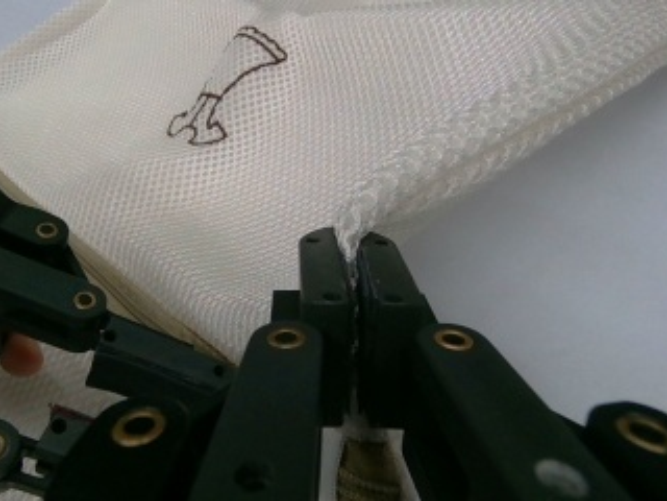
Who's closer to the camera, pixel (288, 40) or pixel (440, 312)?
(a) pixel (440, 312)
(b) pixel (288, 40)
a

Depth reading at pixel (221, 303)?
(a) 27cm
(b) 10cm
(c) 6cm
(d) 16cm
d

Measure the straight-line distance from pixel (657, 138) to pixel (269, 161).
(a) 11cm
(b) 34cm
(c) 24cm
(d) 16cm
d

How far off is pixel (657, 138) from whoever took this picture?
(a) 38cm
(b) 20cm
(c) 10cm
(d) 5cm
b

